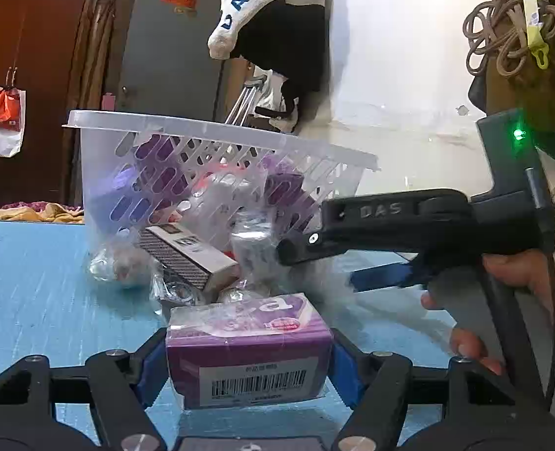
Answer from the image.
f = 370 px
**So how far is pixel (131, 276) from pixel (537, 259)?
a: 51 cm
b: 18 cm
c: 36 cm
d: 25 cm**
d

**How far off is pixel (537, 259) from whoever took this picture?
a: 10 cm
b: 16 cm
c: 24 cm**
b

**distance from camera to the tall dark-wood wardrobe at pixel (15, 26)?
a: 159 cm
b: 251 cm**
a

